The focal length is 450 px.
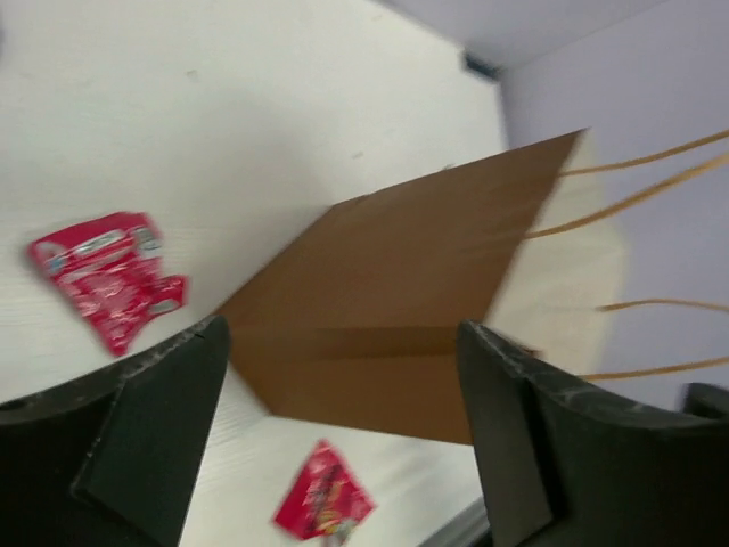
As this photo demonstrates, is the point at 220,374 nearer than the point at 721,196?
Yes

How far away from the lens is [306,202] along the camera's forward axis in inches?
18.64

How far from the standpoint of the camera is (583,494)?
2.61 inches

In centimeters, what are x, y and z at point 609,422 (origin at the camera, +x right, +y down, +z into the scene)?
(3.6, 2.0, 6.3)

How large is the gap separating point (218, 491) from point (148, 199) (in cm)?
25.0

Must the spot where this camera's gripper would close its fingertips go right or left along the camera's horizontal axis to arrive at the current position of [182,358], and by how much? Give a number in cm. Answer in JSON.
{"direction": "left", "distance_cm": 3.9}

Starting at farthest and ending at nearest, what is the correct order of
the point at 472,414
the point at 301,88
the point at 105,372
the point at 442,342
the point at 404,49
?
the point at 404,49
the point at 301,88
the point at 442,342
the point at 472,414
the point at 105,372

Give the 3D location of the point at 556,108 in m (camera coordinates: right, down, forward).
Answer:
(0.358, -0.302, 0.793)

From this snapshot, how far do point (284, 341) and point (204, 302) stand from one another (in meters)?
0.114

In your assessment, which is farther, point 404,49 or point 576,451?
point 404,49

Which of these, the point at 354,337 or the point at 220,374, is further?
the point at 354,337

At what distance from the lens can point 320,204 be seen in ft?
1.595

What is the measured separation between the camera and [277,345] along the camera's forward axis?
317 millimetres

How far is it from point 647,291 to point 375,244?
1.969 feet

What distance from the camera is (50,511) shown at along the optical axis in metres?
0.069

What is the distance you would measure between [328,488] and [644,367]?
0.582 m

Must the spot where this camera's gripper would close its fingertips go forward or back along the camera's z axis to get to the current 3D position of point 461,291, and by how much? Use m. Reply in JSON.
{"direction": "forward", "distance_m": 0.075}

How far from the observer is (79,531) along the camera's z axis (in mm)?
77

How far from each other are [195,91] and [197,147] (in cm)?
5.1

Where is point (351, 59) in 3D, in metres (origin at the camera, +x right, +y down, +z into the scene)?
(-0.006, -0.266, 0.543)

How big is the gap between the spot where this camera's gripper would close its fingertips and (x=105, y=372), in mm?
73

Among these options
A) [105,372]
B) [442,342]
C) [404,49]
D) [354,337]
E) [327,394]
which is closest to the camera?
[105,372]

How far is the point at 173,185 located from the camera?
0.376 m

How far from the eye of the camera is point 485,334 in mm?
123

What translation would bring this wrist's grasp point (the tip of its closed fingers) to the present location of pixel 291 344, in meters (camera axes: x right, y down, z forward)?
(-0.039, 0.029, 0.155)

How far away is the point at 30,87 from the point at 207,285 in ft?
0.621

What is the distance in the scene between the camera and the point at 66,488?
7.0cm
